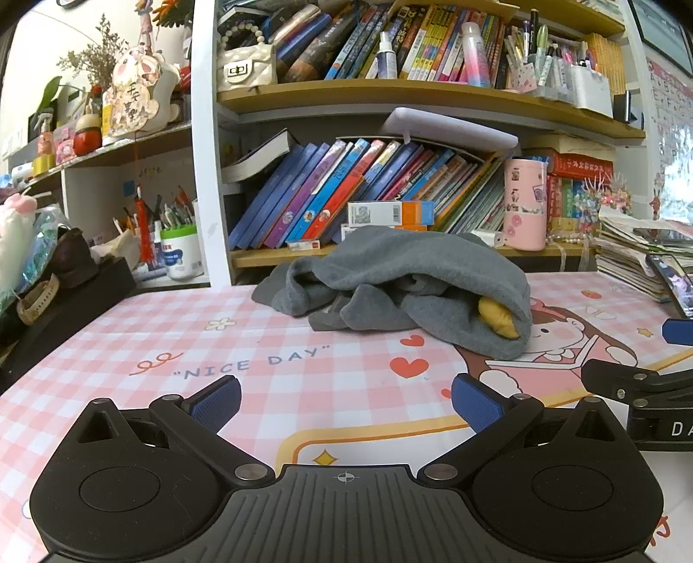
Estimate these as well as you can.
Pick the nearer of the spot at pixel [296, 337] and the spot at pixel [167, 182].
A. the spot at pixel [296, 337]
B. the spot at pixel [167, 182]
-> A.
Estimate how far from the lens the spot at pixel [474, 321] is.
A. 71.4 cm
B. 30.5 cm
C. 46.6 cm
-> B.
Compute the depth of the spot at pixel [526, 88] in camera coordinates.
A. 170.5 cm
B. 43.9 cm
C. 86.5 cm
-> B.
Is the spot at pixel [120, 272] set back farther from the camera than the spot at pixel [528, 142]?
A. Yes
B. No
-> B.
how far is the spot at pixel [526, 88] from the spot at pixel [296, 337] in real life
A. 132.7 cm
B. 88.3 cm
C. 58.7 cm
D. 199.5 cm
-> C.
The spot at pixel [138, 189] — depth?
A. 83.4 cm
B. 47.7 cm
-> B.
